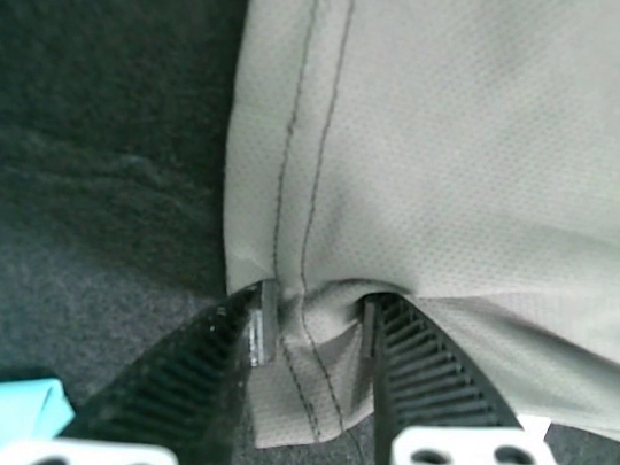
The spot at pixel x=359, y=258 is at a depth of 0.131 meters.
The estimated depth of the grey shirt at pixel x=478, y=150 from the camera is 0.126 meters.
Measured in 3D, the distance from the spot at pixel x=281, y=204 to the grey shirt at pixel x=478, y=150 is 0.050 meters.
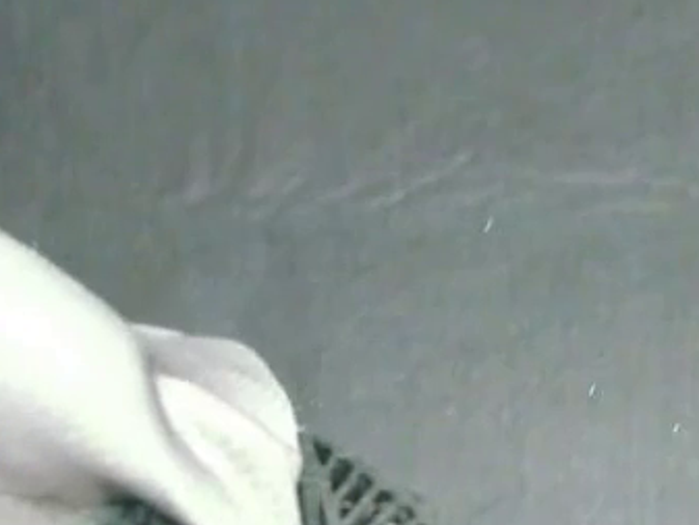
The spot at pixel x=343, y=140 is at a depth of 0.296 meters.
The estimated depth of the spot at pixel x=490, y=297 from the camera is 0.303 meters.
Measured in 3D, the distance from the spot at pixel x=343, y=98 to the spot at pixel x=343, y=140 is 0.013 meters.
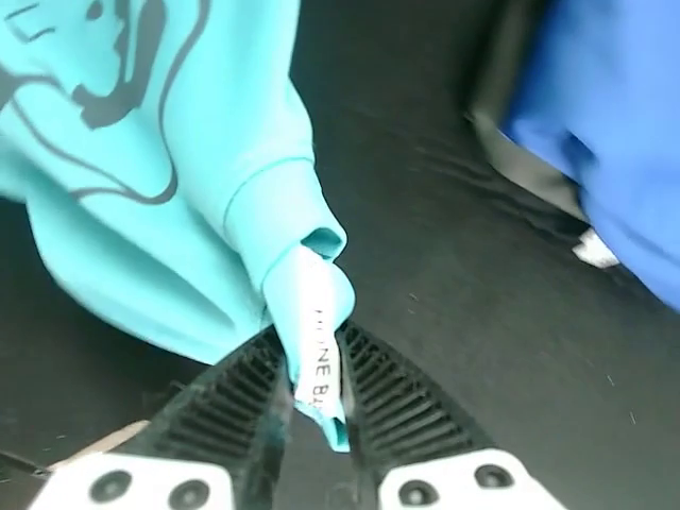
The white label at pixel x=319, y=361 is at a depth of 0.114 meters.
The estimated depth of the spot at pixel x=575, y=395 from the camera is 0.298 meters.
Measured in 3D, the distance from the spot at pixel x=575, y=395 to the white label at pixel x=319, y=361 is 0.247 meters.
